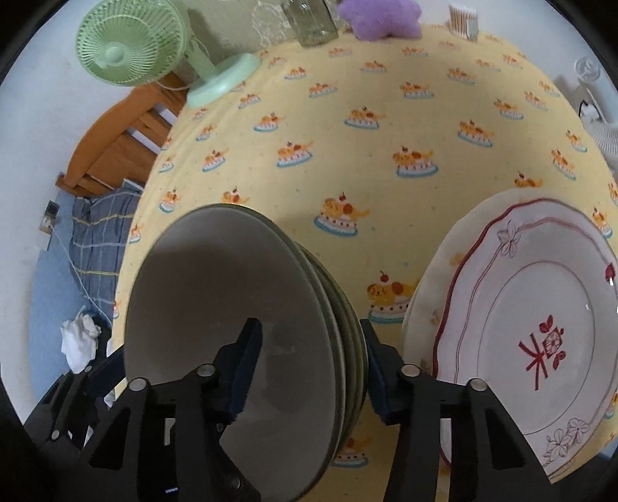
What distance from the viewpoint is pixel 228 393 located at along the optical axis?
0.221 ft

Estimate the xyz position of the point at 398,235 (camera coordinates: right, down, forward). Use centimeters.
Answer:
(6.7, -2.2, 16.5)

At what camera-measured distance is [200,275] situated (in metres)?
0.112

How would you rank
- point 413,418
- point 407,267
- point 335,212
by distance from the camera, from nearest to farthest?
1. point 413,418
2. point 407,267
3. point 335,212

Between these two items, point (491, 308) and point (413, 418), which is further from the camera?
point (491, 308)

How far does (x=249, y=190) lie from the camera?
0.743ft

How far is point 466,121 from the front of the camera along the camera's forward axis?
0.549 feet

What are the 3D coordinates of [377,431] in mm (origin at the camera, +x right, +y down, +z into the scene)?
(48, 116, 131)

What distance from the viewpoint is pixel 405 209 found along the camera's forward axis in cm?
16.8

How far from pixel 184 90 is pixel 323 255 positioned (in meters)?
0.594

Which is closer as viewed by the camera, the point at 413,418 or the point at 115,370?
the point at 413,418

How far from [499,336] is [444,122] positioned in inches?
7.80

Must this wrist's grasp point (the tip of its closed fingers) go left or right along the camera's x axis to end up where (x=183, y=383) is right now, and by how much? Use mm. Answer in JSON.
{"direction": "left", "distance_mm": 47}

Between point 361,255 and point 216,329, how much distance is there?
0.363 ft

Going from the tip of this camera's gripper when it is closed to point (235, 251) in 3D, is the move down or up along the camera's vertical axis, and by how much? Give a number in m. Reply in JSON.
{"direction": "up", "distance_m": 0.042}

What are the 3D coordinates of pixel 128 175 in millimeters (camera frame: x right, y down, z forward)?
(-727, -364, 718)

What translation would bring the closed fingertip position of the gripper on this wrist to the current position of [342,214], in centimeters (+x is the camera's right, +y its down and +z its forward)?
(2.7, -7.7, 5.6)

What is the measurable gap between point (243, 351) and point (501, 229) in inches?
5.50

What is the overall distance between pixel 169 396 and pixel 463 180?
0.230 metres

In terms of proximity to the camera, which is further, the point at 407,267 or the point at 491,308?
the point at 407,267

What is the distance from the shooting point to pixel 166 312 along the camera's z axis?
114 mm

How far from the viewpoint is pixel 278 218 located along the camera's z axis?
205mm

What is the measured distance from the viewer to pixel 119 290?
0.890 ft

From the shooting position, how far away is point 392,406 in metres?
0.063

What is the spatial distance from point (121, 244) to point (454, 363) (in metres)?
0.952

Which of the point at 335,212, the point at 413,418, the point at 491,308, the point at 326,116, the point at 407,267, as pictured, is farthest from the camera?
the point at 326,116

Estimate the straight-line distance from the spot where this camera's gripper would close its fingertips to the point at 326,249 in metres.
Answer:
0.073
